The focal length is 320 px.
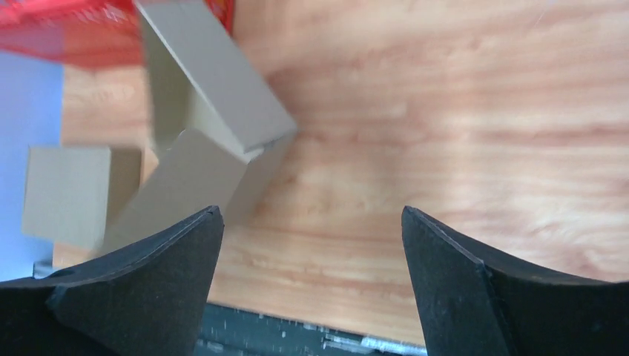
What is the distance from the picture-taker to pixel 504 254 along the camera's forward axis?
0.089m

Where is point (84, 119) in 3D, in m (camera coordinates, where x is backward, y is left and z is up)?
(-0.679, 0.489, 0.121)

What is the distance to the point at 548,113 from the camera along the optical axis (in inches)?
13.63

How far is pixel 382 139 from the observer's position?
0.419 metres

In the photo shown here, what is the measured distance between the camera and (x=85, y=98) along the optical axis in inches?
26.78

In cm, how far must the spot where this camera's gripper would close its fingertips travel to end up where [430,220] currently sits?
5.9

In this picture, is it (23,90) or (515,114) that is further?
(23,90)

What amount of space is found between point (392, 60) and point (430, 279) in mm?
367

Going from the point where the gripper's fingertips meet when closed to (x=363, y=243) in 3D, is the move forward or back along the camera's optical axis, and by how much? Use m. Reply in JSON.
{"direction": "forward", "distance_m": 0.273}

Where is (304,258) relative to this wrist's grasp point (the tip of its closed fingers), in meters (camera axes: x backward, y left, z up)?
(-0.306, 0.004, -0.100)

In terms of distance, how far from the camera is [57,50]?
0.516 m

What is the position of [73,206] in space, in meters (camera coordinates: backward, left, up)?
(-0.580, 0.437, -0.056)

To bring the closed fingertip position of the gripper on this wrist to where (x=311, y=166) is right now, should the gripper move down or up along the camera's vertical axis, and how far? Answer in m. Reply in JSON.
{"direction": "up", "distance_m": 0.032}

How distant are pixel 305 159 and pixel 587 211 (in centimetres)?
33.1

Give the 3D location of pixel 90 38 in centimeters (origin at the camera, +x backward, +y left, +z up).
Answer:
(-44.7, 31.3, 19.5)

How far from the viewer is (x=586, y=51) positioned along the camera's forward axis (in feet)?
1.101

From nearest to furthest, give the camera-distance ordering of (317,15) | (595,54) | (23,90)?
(595,54) < (317,15) < (23,90)

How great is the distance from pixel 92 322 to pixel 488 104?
413 millimetres

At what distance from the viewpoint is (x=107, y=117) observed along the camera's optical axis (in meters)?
0.647

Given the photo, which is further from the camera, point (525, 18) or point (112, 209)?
point (112, 209)

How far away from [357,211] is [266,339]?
0.237 metres

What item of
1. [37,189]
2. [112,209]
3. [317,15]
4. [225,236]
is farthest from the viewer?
[37,189]

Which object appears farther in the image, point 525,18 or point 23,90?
point 23,90

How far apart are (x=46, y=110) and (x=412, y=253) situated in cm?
90.5

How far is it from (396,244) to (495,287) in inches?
13.65

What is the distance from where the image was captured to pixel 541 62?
35.1 centimetres

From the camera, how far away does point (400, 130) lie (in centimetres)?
41.0
